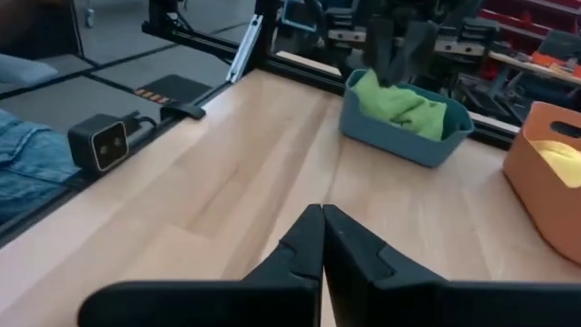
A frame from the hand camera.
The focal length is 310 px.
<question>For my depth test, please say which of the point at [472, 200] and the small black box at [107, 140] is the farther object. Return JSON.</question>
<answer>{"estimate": "point at [472, 200]"}</answer>
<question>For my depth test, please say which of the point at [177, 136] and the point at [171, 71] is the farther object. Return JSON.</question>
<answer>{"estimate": "point at [171, 71]"}</answer>
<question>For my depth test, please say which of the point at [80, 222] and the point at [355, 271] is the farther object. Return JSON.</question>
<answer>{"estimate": "point at [80, 222]"}</answer>
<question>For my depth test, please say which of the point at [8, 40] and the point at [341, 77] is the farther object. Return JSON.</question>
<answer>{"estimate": "point at [8, 40]"}</answer>
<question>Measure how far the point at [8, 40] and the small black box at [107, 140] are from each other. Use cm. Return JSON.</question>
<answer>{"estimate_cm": 229.3}</answer>
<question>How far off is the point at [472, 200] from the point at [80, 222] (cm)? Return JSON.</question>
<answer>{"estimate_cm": 47.1}</answer>
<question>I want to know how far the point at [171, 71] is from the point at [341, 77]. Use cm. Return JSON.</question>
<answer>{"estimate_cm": 207.2}</answer>
